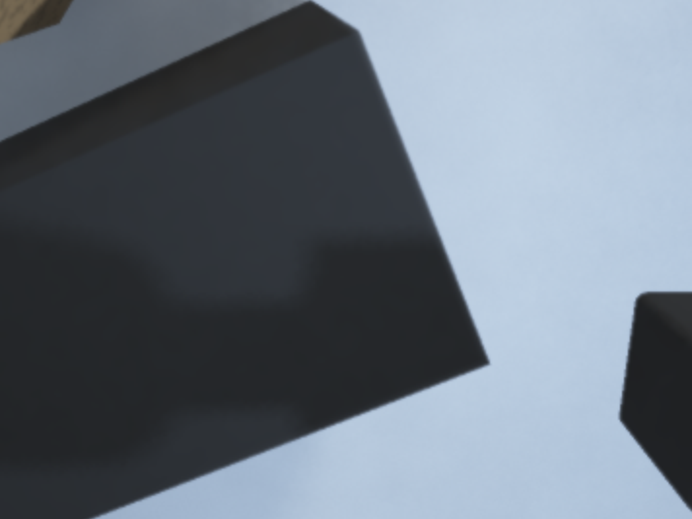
Relative to the camera, the block at 152,286 sits at a depth of 9 centimetres.
Seen from the camera, pixel 477,463 lies at a depth of 19 centimetres.
Behind pixel 424,385, at a greater camera distance, sits pixel 657,494, by 10 centimetres.
Of pixel 329,94 and pixel 337,448, the shallower in depth is pixel 329,94.
The real-world distance between pixel 657,494 and the block at 152,286 is approximately 16 centimetres.
Pixel 329,94 and pixel 424,385 sit about 4 centimetres from each other.
Between pixel 67,428 and pixel 477,463, the distance is 12 centimetres.
